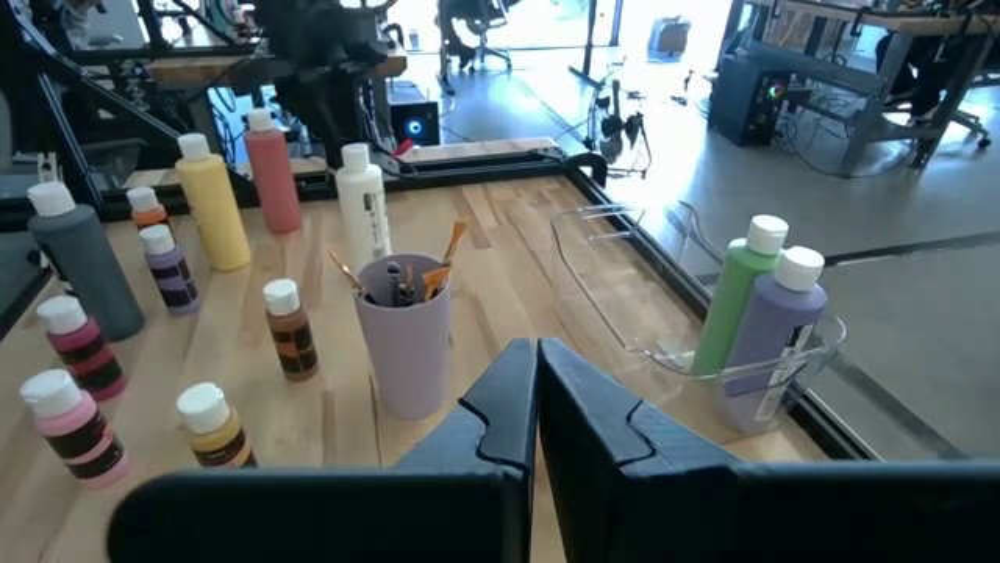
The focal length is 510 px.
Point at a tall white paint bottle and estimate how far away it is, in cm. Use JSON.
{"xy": [363, 204], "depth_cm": 53.6}
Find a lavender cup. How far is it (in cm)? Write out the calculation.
Pixel: (408, 337)
Opposite edges: (364, 337), (447, 337)
Apparent span = 447 − 364 = 83 px
Actual span ≈ 6.5 cm
Distance from the camera = focal length × actual span / apparent span = 510 × 6.5 / 83 = 39.9 cm
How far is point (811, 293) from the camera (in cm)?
36.9
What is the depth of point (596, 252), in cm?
67.6
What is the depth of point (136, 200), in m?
0.518
